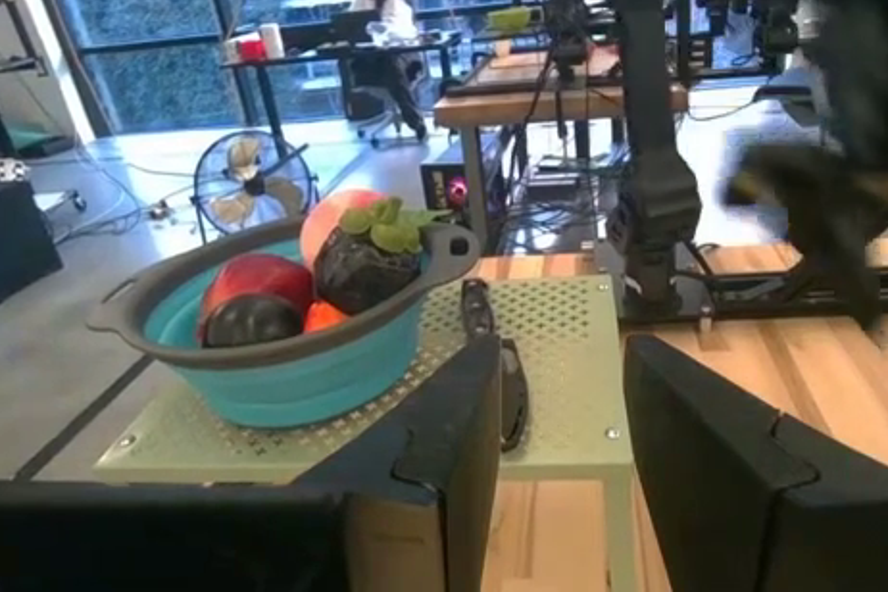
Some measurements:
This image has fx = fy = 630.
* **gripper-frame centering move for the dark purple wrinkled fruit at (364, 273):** Left by 9 centimetres and down by 7 centimetres
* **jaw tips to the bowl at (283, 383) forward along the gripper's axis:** 19 centimetres
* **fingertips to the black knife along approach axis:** 35 centimetres
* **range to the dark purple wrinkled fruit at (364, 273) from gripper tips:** 25 centimetres
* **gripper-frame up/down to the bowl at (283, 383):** Down by 13 centimetres
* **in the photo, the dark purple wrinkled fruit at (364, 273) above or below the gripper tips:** Above
